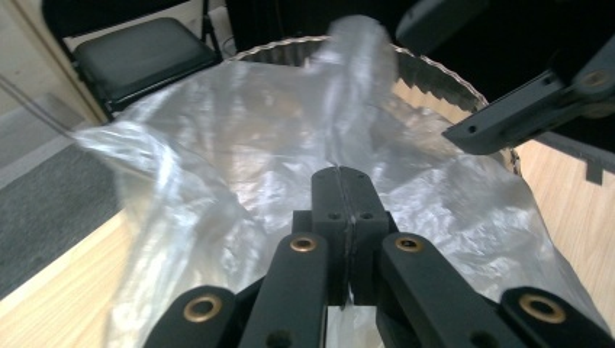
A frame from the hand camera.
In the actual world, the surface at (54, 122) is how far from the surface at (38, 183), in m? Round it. approx. 0.3 m
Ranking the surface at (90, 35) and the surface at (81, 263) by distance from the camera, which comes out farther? the surface at (90, 35)
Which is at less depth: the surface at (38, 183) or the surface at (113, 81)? the surface at (113, 81)
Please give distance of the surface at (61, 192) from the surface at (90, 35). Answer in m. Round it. approx. 0.6 m
